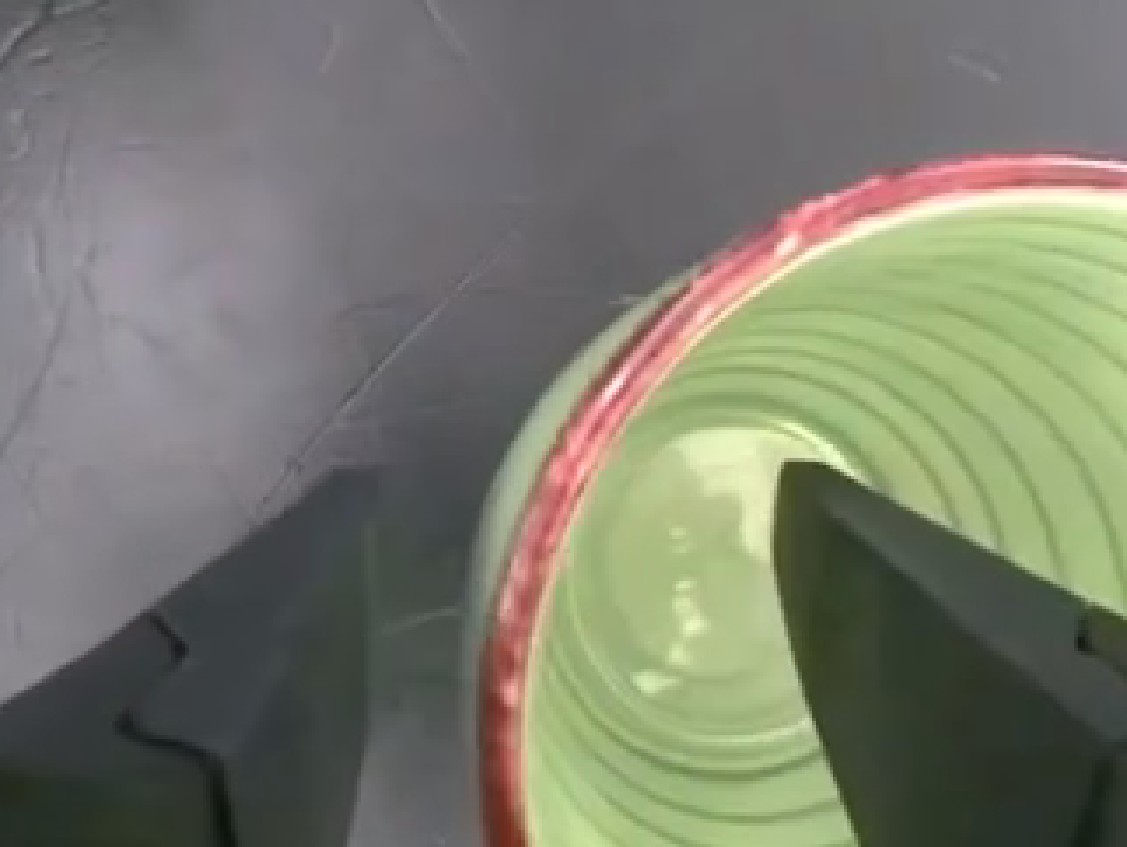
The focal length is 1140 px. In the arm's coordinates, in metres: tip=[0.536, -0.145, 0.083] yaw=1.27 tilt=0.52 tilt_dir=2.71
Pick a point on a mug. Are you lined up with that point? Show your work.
Mug: pixel (1034, 526)
Going straight down, the gripper lands at: (509, 524)
Offset right in the picture ≈ 0.052 m
Offset up in the picture ≈ 0.000 m
Picture right, in the arm's axes = (cos(yaw), sin(yaw)) = (cos(1.27), sin(1.27)) = (0.296, 0.955)
Picture up, in the arm's axes = (-sin(yaw), cos(yaw)) = (-0.955, 0.296)
Move = offset right × picture right + offset up × picture up = 0.052 × (0.296, 0.955) + 0.000 × (-0.955, 0.296) = (0.015, 0.050) m
Goal = tip + move = (0.536, -0.145) + (0.015, 0.050) = (0.551, -0.095) m
Length of the move = √(0.015² + 0.050²) = 0.052 m
Lined up (within 0.02 m)? 0.052 ≥ 0.02, so no
